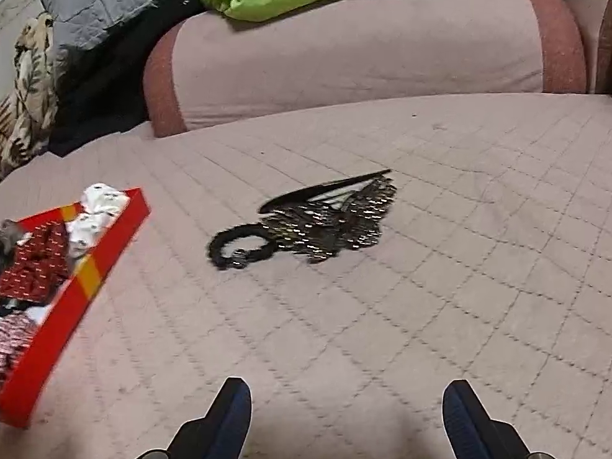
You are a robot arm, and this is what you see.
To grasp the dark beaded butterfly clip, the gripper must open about 5.4cm.
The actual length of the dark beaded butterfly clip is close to 15.1cm.
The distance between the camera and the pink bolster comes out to 52.0cm.
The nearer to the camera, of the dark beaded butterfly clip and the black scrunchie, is the dark beaded butterfly clip.
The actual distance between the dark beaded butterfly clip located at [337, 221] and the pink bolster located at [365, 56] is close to 41.3cm.
